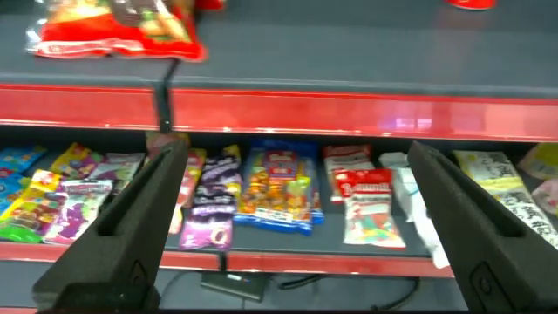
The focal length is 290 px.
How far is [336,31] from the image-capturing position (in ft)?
1.05

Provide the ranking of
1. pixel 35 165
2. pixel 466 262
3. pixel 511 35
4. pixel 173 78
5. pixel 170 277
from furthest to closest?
pixel 170 277 → pixel 35 165 → pixel 511 35 → pixel 173 78 → pixel 466 262

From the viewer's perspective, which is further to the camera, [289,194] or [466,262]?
[289,194]

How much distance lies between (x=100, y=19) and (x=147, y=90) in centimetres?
8.9

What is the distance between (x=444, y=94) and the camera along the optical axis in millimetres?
253

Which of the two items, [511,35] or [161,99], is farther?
[511,35]

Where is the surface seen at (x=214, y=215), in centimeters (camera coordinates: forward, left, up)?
(55.9, 12.8, -10.1)

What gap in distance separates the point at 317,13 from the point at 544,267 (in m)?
0.35

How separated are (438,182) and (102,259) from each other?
0.355 ft

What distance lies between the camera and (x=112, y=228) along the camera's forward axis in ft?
0.27

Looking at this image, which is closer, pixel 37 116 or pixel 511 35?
pixel 37 116

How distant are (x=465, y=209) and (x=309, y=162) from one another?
531mm

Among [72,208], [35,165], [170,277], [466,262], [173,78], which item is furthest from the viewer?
[170,277]

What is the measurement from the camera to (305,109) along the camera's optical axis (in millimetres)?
257

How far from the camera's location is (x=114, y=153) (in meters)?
0.67

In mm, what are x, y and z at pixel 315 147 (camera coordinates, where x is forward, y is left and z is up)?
(657, -80, 36)

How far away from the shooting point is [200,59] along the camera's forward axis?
281 millimetres

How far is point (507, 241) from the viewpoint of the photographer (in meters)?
0.08

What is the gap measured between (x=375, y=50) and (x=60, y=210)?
24.86 inches

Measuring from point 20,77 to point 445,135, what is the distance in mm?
393

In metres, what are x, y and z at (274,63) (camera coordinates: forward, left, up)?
(0.277, 0.006, 0.097)

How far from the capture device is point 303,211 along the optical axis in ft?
1.78

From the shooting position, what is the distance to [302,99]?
25.4 centimetres
